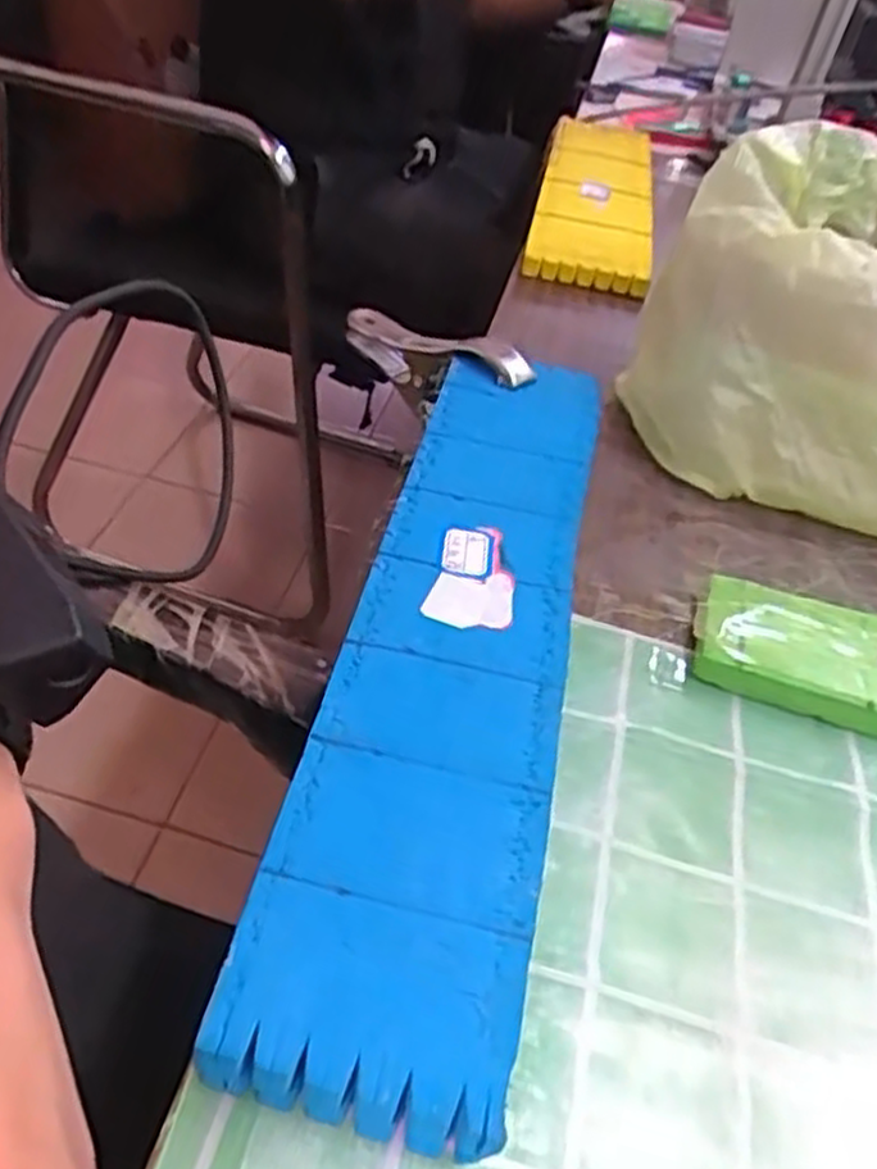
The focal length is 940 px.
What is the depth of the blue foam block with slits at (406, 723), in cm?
31.2
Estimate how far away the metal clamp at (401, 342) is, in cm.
46.1
